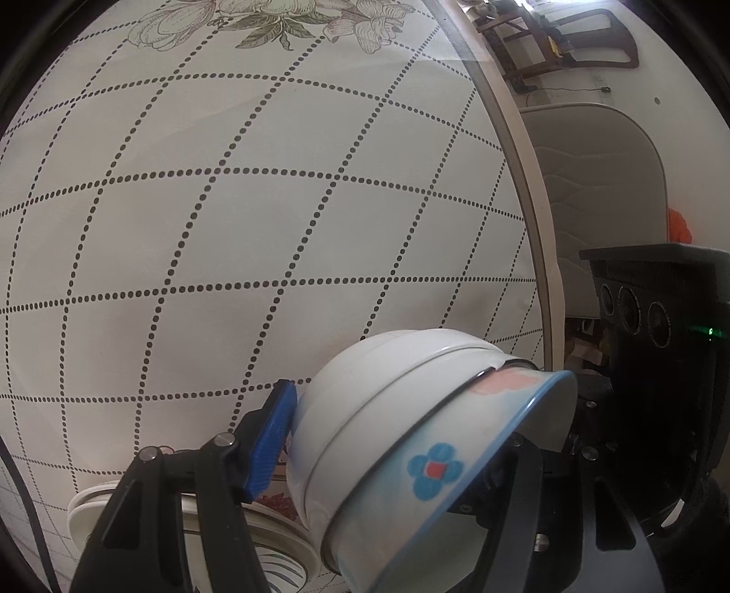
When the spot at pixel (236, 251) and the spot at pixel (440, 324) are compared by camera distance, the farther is the spot at pixel (440, 324).
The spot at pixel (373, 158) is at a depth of 14.4 cm.
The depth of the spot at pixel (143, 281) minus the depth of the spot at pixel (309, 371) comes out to -5.4 cm.
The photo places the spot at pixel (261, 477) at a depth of 7.3 cm.
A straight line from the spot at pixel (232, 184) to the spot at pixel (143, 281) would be 6.5 cm long.
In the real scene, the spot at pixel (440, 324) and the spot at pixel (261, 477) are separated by 15.8 cm, point to point.
